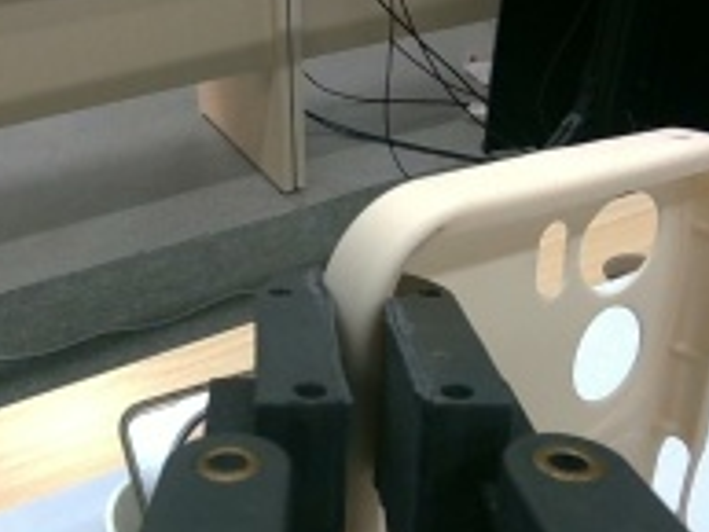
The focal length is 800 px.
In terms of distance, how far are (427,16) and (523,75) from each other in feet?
1.03

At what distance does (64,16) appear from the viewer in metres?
1.49

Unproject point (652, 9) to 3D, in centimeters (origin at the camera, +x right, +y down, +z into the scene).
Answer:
(52.4, -45.7, 147.6)

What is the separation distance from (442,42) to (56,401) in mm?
1854

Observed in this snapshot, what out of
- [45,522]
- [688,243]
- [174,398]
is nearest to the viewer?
[688,243]

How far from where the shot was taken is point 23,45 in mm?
1487

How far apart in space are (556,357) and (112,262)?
1663 mm

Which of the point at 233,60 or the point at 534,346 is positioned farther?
the point at 233,60

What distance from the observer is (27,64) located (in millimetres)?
1509

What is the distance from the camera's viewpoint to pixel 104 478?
39.5 cm

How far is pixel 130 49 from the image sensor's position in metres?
1.59

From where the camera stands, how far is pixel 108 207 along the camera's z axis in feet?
6.33

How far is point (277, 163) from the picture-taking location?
195.1cm

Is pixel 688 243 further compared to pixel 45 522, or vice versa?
pixel 45 522

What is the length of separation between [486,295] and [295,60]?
168.9cm

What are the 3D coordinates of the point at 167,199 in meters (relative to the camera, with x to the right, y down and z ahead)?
(-0.467, -0.164, 1.950)

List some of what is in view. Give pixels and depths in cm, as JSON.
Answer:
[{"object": "case", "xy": [530, 299], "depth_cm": 16.6}]

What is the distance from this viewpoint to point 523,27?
1.60m
